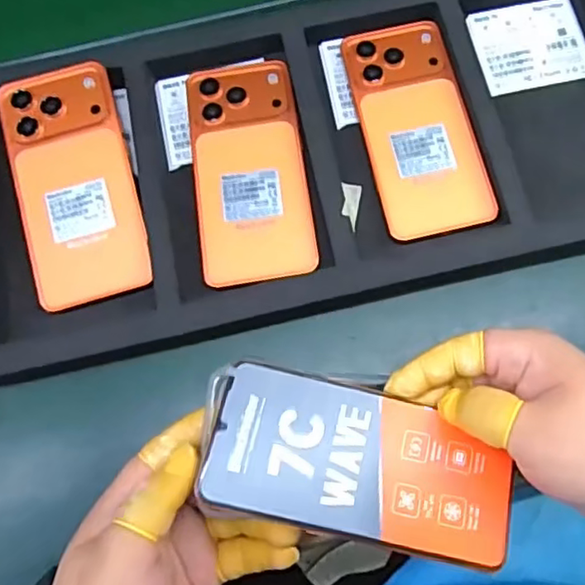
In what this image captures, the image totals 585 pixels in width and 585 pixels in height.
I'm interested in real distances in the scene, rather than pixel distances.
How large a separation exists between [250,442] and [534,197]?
238 mm

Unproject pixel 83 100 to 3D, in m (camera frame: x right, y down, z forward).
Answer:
(-0.143, -0.133, 0.430)

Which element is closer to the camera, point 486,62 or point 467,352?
point 467,352

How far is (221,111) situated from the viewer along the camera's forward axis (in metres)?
0.437

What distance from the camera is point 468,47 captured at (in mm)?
433

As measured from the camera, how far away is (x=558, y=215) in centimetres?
38.4

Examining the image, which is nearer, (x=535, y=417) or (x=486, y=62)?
(x=535, y=417)

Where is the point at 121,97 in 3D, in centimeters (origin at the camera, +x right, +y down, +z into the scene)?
(-12.0, -13.9, 43.8)

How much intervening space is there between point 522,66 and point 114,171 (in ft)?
0.994

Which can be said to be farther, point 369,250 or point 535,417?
point 369,250

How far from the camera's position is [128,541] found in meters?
0.306

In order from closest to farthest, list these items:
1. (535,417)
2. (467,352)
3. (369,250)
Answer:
(535,417)
(467,352)
(369,250)

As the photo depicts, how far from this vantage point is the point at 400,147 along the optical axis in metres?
0.414

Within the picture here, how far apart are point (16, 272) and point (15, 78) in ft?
0.455

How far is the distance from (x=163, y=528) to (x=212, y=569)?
0.215 feet

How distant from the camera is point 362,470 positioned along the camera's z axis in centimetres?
32.4

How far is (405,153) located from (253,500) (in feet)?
0.792

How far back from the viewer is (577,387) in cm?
28.9

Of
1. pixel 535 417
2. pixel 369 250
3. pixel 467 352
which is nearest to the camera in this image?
pixel 535 417

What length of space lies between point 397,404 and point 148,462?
0.136 metres

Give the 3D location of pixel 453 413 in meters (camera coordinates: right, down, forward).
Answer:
(0.086, 0.064, 0.323)

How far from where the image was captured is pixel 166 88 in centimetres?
45.3

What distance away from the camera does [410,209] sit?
1.318ft
